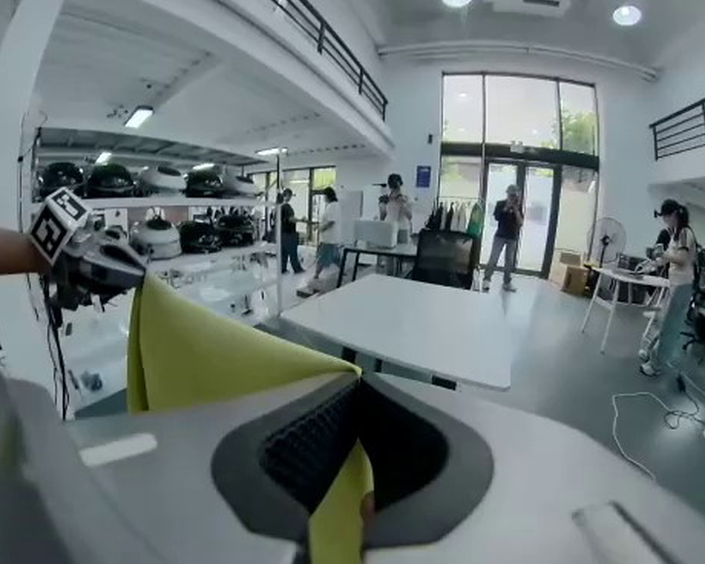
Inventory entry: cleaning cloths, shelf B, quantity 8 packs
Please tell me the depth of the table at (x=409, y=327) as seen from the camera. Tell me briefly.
Roughly 72 cm.
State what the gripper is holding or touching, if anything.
A yellow-green cloth
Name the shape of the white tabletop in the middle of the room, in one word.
Rectangular
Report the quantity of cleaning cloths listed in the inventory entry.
The entry lists 8 packs of cleaning cloths.
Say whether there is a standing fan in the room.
Yes, there is.
